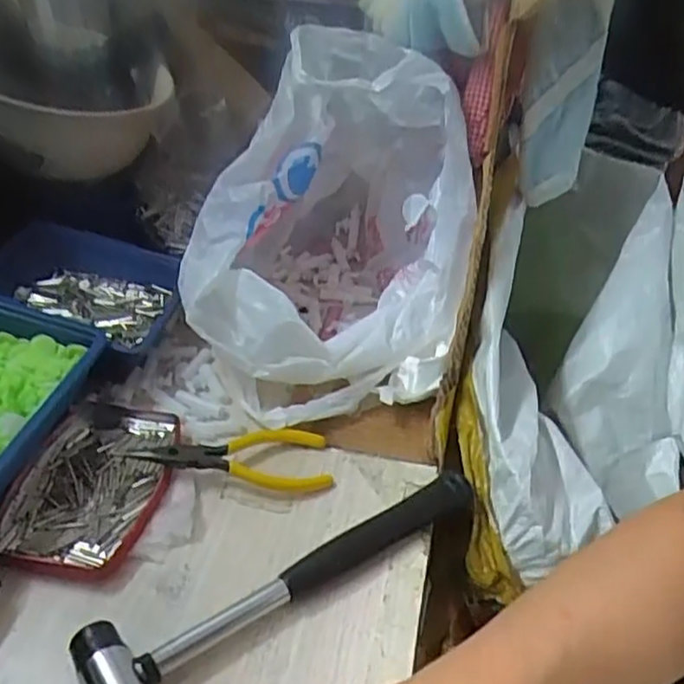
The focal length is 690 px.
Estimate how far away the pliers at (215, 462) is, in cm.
42.3
